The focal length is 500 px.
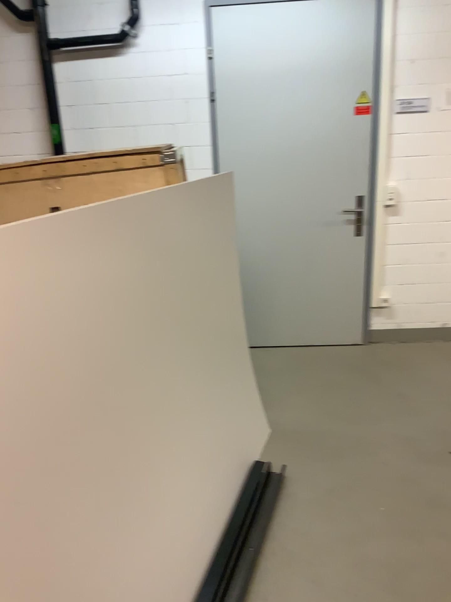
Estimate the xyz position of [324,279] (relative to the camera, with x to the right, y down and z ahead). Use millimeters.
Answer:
(721, -105, 3602)

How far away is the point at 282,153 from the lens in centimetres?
335

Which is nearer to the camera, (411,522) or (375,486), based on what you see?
(411,522)

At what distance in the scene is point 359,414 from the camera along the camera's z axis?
2.81m

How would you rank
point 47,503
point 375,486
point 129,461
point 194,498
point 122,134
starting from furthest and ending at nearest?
point 122,134
point 375,486
point 194,498
point 129,461
point 47,503

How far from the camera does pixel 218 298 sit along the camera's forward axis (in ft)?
7.41

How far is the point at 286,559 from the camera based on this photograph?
6.16 feet

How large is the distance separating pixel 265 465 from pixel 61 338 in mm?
1436

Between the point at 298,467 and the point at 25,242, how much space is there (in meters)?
1.73

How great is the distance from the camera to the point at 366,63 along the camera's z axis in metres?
3.16

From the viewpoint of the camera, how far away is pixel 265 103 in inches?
128

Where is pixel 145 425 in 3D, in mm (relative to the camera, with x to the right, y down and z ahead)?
(-262, 436, 1657)

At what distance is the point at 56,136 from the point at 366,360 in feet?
8.66

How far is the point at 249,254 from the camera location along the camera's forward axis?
11.7 ft

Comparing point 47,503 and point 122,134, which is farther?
point 122,134

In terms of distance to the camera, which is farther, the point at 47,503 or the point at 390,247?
the point at 390,247

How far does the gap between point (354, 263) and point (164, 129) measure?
1.61m

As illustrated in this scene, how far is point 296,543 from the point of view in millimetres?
1947

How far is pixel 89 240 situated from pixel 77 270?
0.33 ft

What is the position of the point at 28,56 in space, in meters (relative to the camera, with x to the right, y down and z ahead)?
(-1.29, -1.56, 3.27)

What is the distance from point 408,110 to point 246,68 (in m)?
1.09

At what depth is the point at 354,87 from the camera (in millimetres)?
3201

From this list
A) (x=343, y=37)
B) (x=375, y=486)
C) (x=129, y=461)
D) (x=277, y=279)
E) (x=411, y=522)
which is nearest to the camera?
(x=129, y=461)
